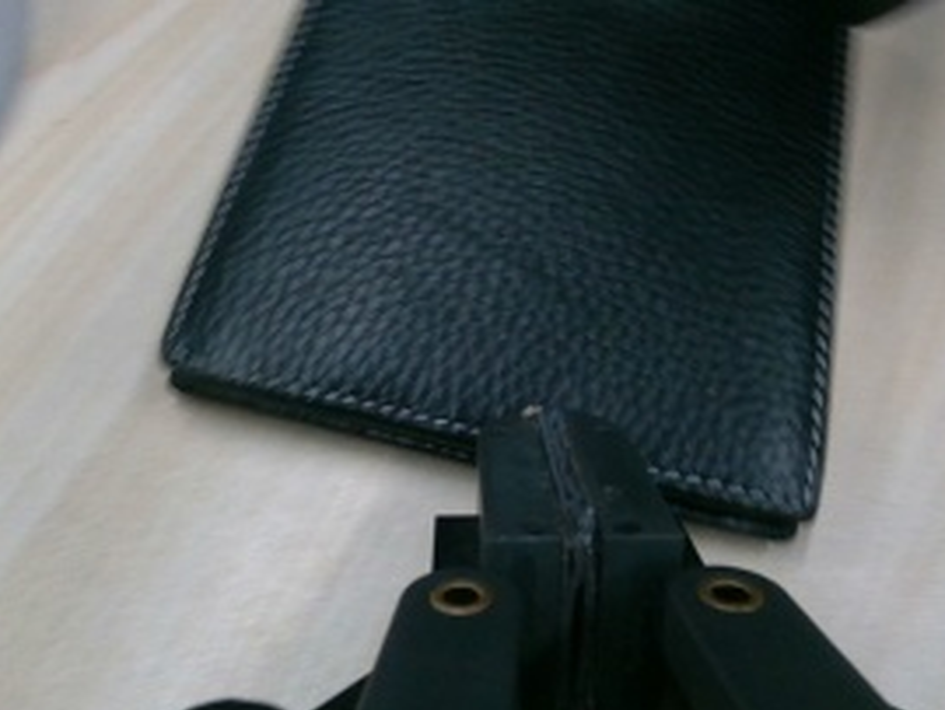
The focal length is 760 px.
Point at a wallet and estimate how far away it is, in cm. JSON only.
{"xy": [526, 222], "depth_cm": 12.7}
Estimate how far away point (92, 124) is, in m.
0.14
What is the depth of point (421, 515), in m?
0.12
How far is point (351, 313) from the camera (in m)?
0.12
